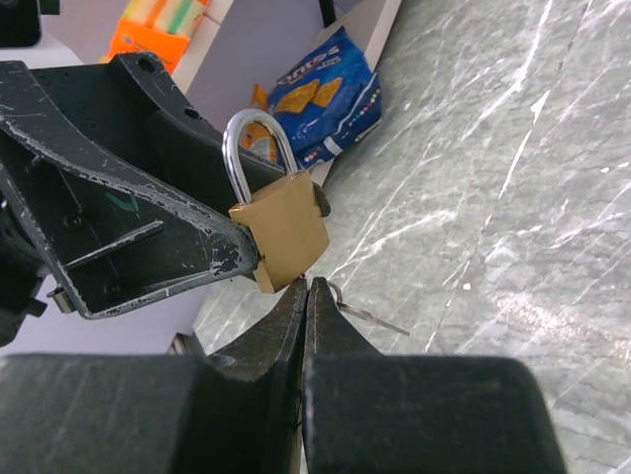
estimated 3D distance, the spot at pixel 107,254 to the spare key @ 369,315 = 256 mm.
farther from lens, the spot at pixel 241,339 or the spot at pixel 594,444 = The spot at pixel 594,444.
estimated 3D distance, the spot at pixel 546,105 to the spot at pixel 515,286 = 154 mm.
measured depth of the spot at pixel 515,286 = 273 mm.
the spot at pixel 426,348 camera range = 311 mm.
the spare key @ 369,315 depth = 367 mm.
